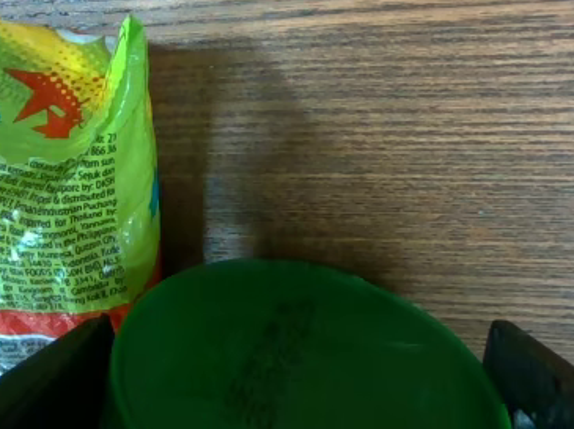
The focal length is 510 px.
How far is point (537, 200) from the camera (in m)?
0.107
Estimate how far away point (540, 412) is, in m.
0.072
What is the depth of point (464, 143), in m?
0.107
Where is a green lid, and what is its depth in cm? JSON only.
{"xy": [274, 352], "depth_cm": 7.9}
